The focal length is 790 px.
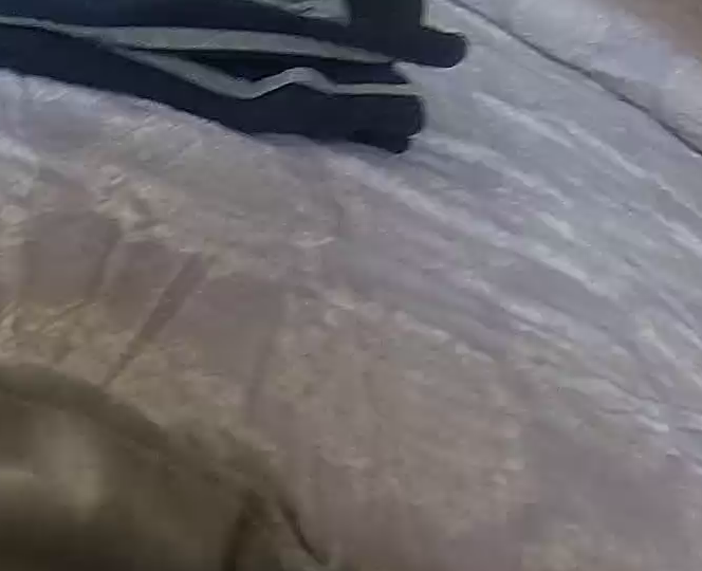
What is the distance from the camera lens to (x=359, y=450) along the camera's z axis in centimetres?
24.3

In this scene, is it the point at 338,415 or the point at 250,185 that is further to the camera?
the point at 250,185

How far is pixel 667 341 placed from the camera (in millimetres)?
440

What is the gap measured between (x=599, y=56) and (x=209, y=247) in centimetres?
66.6

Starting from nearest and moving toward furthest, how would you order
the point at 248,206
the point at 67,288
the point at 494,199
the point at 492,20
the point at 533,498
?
the point at 67,288 → the point at 533,498 → the point at 248,206 → the point at 494,199 → the point at 492,20

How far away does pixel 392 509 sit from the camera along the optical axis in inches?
9.10

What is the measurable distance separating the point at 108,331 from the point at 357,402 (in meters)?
0.085

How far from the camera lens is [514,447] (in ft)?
0.941

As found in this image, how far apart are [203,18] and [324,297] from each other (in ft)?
0.470

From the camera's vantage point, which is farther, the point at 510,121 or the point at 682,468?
the point at 510,121

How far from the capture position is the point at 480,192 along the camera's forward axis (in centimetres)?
44.3

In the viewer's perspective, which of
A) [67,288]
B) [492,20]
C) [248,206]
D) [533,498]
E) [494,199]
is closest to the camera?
[67,288]

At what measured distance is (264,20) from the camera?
35.4 centimetres

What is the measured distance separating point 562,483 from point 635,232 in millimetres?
316

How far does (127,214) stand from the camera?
0.272 meters

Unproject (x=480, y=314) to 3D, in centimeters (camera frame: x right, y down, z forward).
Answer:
(5.7, 1.2, 34.3)

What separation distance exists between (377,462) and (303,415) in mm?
28

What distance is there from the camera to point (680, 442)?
0.361m

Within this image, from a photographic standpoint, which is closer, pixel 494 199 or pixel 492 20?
pixel 494 199

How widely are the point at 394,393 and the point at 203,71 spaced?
0.175m

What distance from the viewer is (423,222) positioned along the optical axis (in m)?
0.380

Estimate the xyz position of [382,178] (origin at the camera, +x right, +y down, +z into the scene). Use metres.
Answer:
(0.016, -0.054, 0.391)

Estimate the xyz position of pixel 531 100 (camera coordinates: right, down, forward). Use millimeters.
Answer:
(153, -160, 648)
